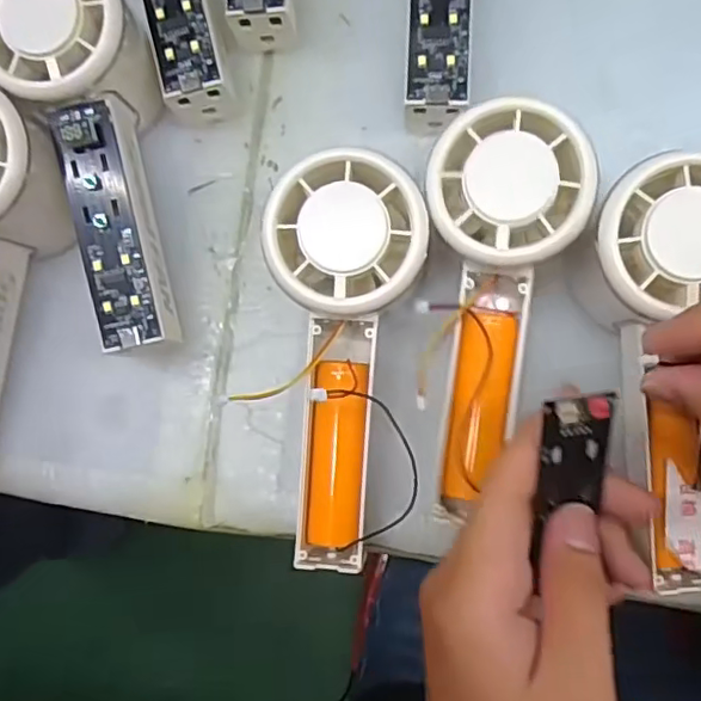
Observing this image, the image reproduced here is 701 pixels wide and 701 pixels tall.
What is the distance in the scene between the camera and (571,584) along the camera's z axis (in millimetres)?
212

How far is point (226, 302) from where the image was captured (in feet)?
0.99

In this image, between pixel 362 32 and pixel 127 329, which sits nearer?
pixel 127 329

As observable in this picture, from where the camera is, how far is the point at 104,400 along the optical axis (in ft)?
0.98

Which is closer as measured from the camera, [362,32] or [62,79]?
[62,79]

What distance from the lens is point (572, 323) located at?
286 mm

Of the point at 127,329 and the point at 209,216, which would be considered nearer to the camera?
the point at 127,329

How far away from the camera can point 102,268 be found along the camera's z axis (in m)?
0.27

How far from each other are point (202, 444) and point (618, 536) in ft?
0.56

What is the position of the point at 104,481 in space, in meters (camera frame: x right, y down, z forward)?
(-0.106, 0.057, 0.294)

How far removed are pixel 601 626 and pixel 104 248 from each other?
22.5 centimetres

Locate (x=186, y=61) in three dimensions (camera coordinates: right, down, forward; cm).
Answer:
(-6.5, -11.5, 28.7)

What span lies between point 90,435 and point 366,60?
0.20m

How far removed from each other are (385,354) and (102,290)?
0.12m

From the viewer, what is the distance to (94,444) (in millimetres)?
295

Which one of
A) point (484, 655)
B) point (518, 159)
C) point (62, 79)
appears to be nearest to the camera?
point (484, 655)

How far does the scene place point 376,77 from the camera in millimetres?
312

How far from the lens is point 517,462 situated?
0.702ft

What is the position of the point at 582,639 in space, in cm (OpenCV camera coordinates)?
(7.3, 9.1, 20.6)

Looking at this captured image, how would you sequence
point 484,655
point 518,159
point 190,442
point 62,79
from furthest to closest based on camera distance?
point 190,442
point 62,79
point 518,159
point 484,655

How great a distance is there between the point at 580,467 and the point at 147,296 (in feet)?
0.57

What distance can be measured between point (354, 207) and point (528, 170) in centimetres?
6.0

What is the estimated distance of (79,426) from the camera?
0.973ft
